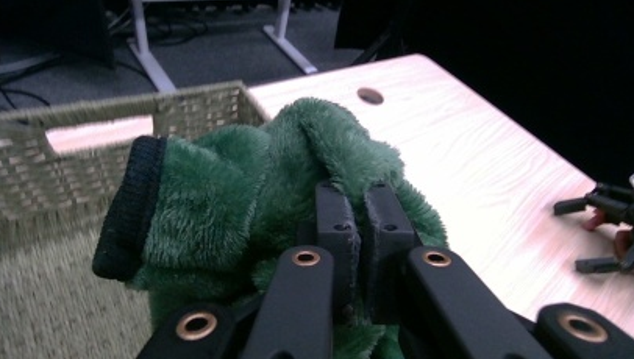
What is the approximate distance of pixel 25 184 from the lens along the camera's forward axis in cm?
29.7

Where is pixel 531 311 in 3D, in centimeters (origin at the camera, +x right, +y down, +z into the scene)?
(24.7, 15.2, 38.2)

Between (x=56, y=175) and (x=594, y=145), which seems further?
(x=594, y=145)

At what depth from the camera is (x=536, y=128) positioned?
132.0 centimetres

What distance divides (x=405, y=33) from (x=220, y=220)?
5.932 feet

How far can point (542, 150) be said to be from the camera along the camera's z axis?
0.616 metres

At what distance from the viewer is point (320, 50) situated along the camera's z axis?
201.2cm

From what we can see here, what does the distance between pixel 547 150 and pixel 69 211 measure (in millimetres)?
733

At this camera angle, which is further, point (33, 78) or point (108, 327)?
point (33, 78)

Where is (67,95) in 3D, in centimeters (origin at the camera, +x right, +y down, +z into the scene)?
(-98.4, -33.0, 134.0)

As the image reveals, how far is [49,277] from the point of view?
0.290 metres

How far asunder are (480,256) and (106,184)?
43.1cm

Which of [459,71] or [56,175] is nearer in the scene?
[56,175]

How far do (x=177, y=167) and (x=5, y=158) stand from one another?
25.9 cm

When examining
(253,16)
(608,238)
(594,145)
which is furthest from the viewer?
(253,16)

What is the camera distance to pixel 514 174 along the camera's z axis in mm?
549

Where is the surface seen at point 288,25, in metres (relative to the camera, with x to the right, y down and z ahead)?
(-0.181, -0.961, 2.124)

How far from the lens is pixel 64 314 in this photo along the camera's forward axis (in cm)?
27.5

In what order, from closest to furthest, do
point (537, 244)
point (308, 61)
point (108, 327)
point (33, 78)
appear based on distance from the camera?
point (108, 327)
point (537, 244)
point (33, 78)
point (308, 61)

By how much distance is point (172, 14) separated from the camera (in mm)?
1906

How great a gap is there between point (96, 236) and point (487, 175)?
52.6 centimetres

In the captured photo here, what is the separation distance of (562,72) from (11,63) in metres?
2.117

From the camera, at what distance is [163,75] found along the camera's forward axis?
4.904ft
